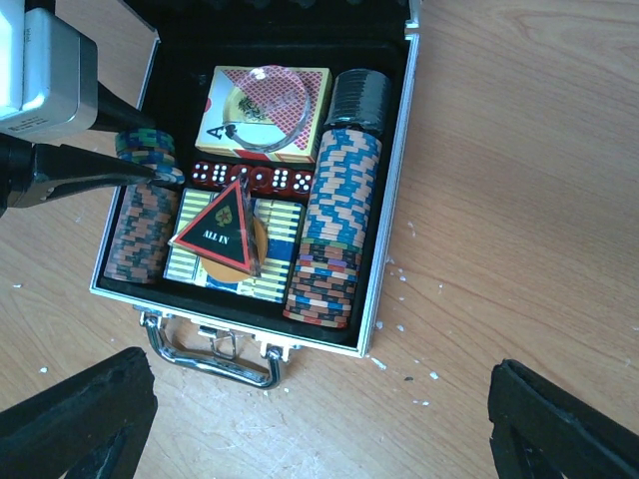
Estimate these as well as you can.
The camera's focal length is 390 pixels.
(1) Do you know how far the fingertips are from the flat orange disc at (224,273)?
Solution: approx. 6.7 inches
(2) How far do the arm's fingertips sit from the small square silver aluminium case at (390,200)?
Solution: approx. 6.2 inches
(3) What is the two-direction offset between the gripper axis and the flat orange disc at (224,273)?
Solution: 2.6 inches left, then 2.6 inches down
